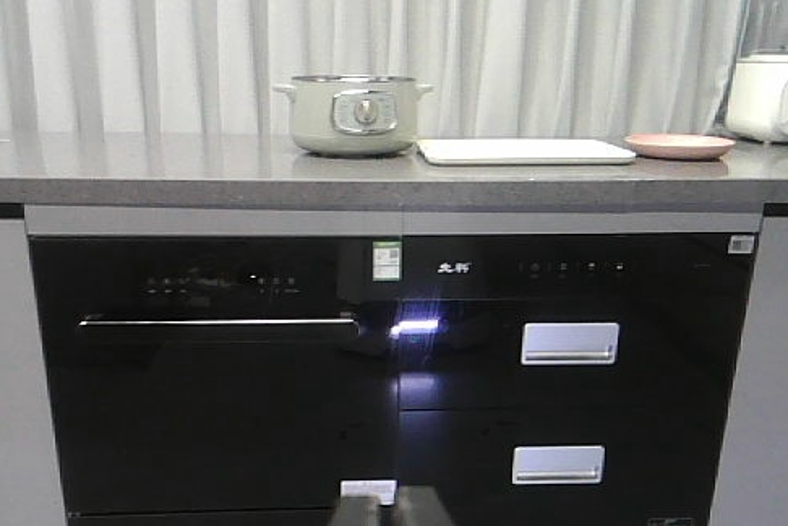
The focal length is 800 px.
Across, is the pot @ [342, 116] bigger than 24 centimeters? no
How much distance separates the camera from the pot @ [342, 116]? 143.7 centimeters, roughly.
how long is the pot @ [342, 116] Maybe 22.9 centimeters.
